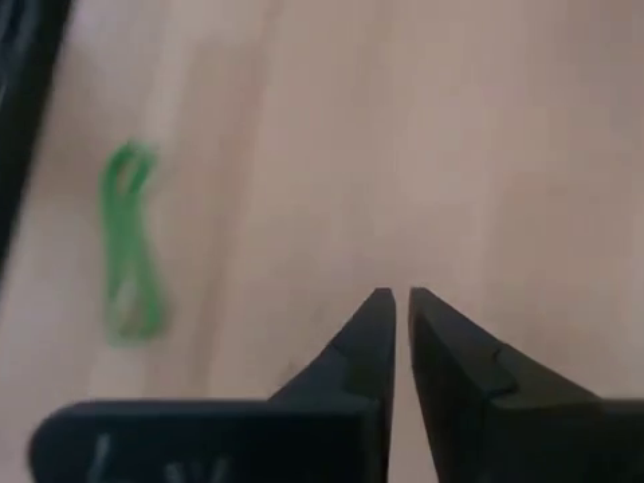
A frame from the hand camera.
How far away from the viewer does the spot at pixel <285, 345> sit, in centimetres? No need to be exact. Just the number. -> 16
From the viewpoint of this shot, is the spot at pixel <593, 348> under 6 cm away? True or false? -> false
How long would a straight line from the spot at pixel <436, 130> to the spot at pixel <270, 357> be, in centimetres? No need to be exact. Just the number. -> 11
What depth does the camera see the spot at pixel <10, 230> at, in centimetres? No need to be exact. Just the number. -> 18
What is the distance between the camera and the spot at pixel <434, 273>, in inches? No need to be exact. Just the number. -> 6
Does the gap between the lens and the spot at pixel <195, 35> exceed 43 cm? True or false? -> false
